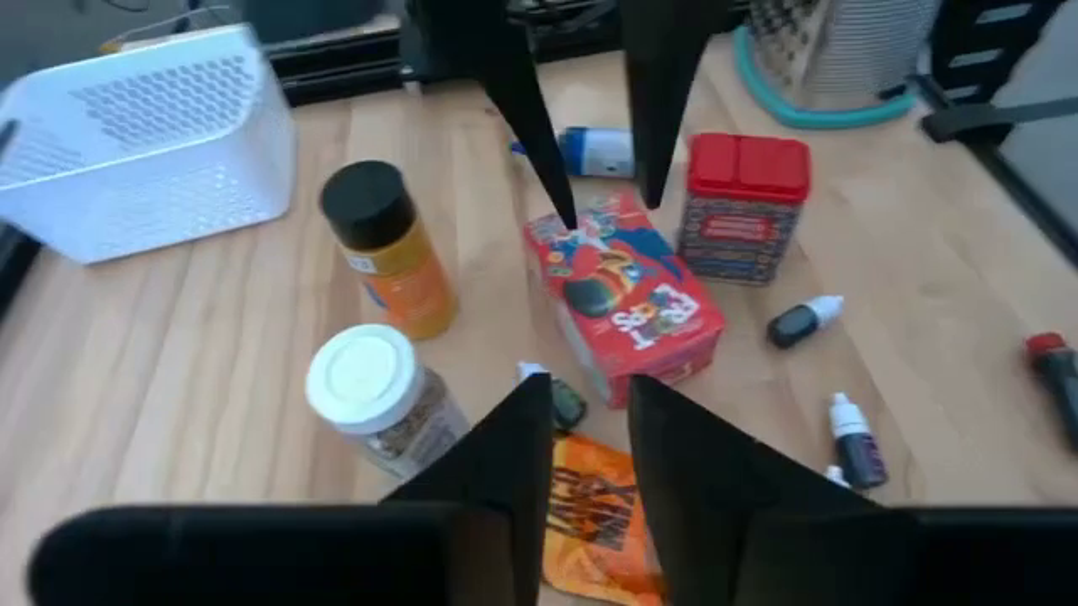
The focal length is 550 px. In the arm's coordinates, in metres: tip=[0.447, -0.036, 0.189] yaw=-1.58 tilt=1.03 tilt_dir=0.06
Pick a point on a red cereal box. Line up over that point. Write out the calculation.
Red cereal box: pixel (642, 320)
Where the gripper would land: (613, 601)
Offset right in the picture ≈ 0.026 m
Offset up in the picture ≈ 0.120 m
Picture right, in the arm's axes = (cos(yaw), sin(yaw)) = (cos(-1.58), sin(-1.58)) = (-0.009, -1.000)
Picture up, in the arm's axes = (-sin(yaw), cos(yaw)) = (1.000, -0.009)
Move = offset right * picture right + offset up * picture up = 0.026 * (-0.009, -1.000) + 0.120 * (1.000, -0.009) = (0.120, -0.027) m
New position = tip + move = (0.447, -0.036) + (0.120, -0.027) = (0.567, -0.063) m
Length of the move = sqrt(0.120^2 + (-0.027)^2) = 0.123 m
Lined up before the move (within 0.02 m)? 0.123 >= 0.02, so no
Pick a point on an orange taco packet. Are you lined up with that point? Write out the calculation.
Orange taco packet: pixel (600, 564)
Where the gripper would land: (613, 601)
Offset right in the picture ≈ -0.005 m
Offset up in the picture ≈ 0.013 m
Picture right, in the arm's axes = (cos(yaw), sin(yaw)) = (cos(-1.58), sin(-1.58)) = (-0.009, -1.000)
Picture up, in the arm's axes = (-sin(yaw), cos(yaw)) = (1.000, -0.009)
Move = offset right * picture right + offset up * picture up = -0.005 * (-0.009, -1.000) + 0.013 * (1.000, -0.009) = (0.013, 0.005) m
New position = tip + move = (0.447, -0.036) + (0.013, 0.005) = (0.460, -0.031) m
Length of the move = sqrt(0.013^2 + 0.005^2) = 0.014 m
Lined up (within 0.02 m)? 0.014 < 0.02, so yes
